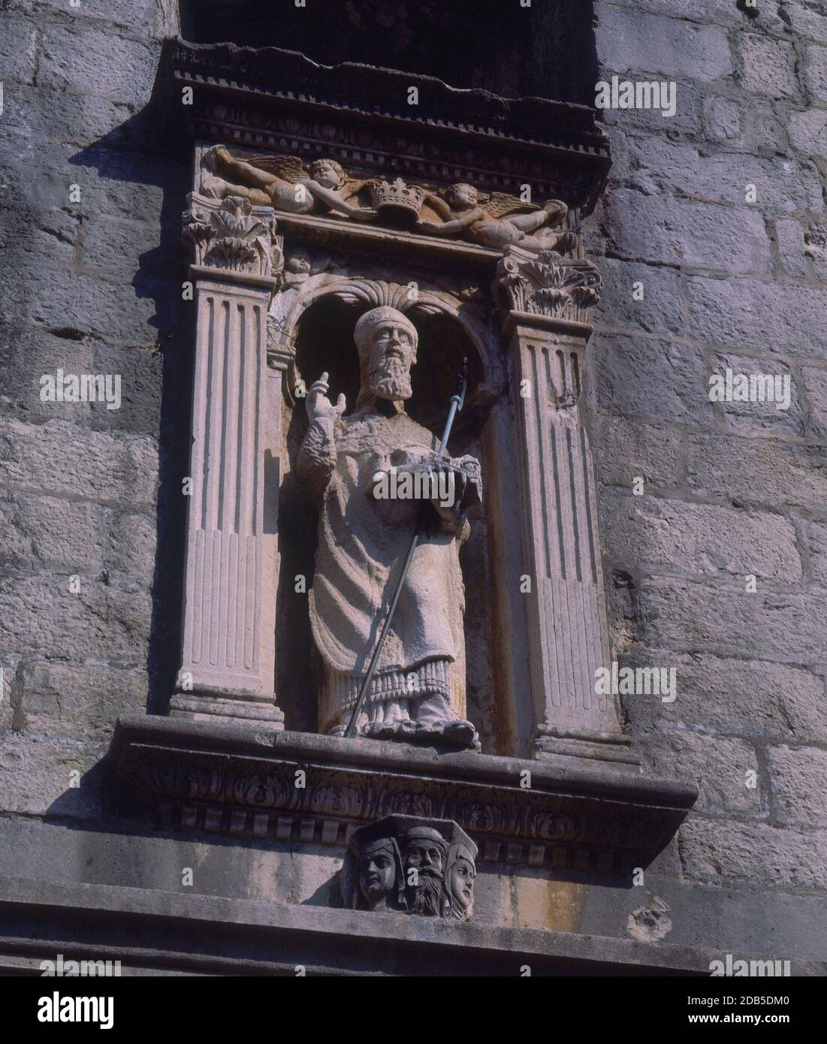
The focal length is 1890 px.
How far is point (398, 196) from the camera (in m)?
6.734
